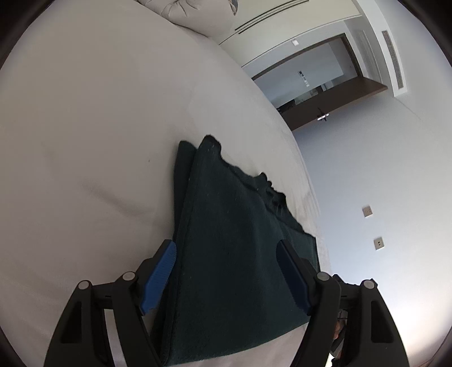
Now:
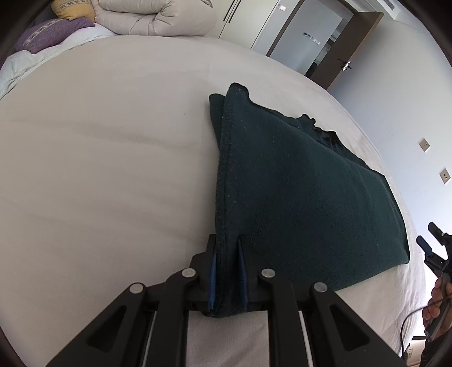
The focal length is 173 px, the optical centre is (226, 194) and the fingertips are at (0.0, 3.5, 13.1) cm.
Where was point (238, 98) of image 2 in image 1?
[208, 157]
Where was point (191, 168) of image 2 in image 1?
[140, 243]
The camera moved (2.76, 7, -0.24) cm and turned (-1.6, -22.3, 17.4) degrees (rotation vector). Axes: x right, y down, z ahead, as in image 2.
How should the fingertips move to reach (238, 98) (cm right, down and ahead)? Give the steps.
Match in image 1: (208, 157)
Lens distortion: too large to triangulate
Depth ≈ 19.6 cm
Right of the camera ≈ 1.6 cm
Down from the camera ≈ -12.3 cm
From the fingertips = (right, down, depth) - fingertips = (1.6, -12.3, 19.6) - (0.0, 3.5, 13.1) = (1.6, -15.8, 6.5) cm
Between the fingers? no
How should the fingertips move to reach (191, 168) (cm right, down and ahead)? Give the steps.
Match in image 1: (140, 243)
Lens distortion: too large to triangulate
Depth ≈ 14.5 cm
Right of the camera = (x - centre x) * depth / focal length = (191 - 226) * 14.5 / 173 = -2.9 cm
Down from the camera = (y - centre y) * depth / focal length = (168 - 194) * 14.5 / 173 = -2.2 cm
From the fingertips = (right, down, depth) - fingertips = (-2.9, -2.2, 14.5) - (0.0, 3.5, 13.1) = (-2.9, -5.7, 1.4) cm
Between the fingers? no
